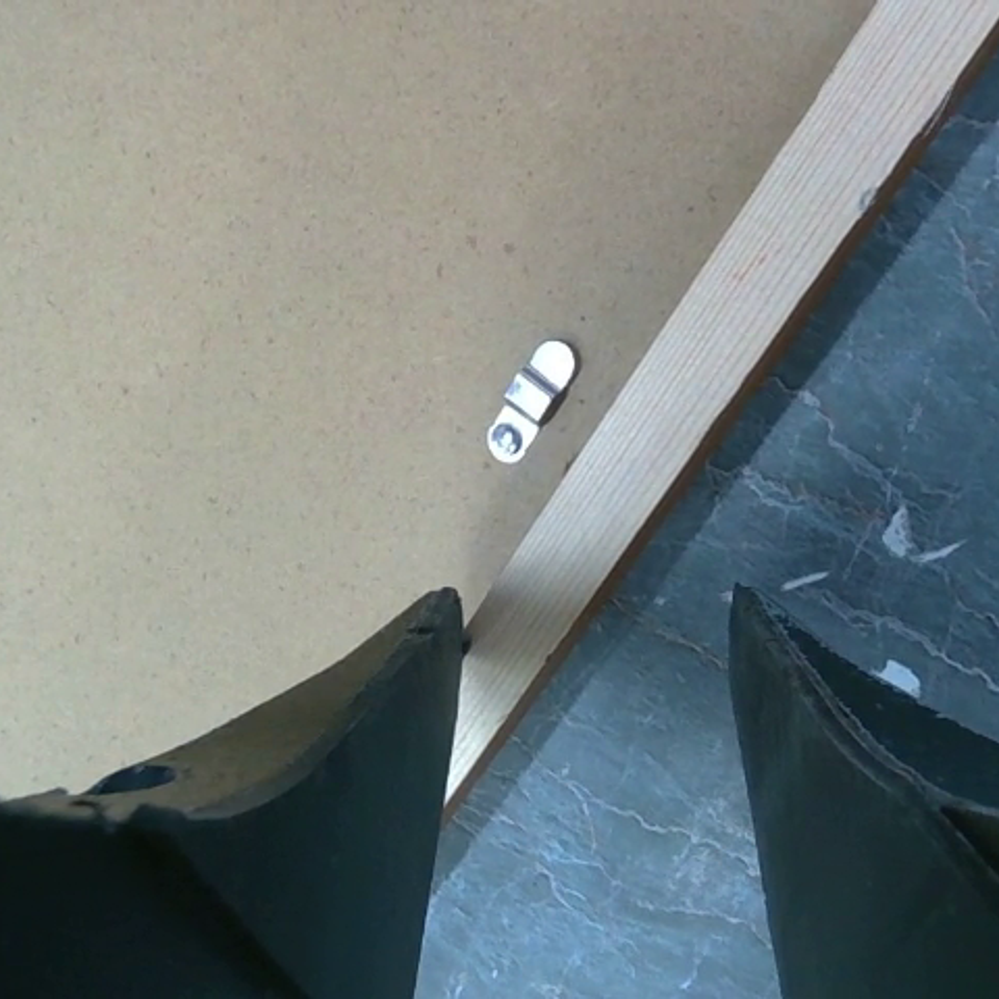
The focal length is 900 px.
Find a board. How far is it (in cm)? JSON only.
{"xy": [920, 46], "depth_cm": 12.2}
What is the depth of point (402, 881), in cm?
10.4
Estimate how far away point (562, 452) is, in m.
0.154
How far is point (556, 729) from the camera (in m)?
0.173
